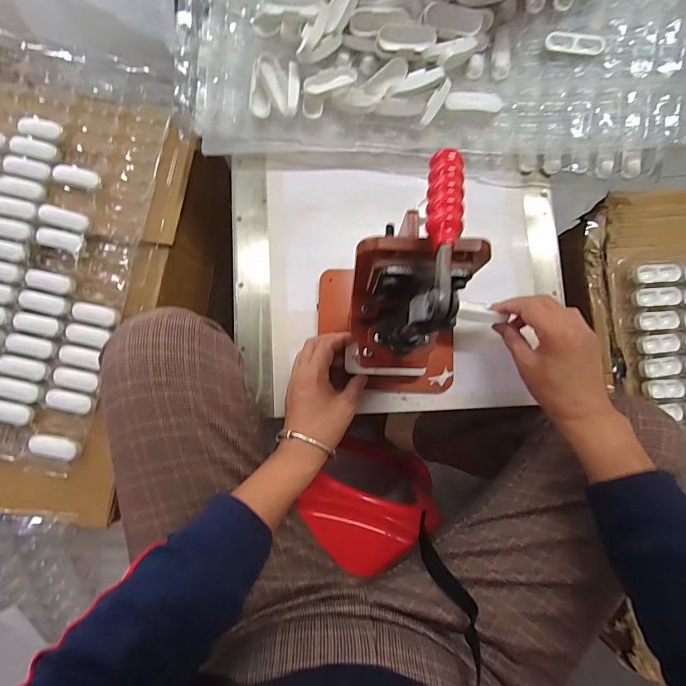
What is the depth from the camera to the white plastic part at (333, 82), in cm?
45.2
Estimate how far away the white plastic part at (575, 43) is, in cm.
46.0
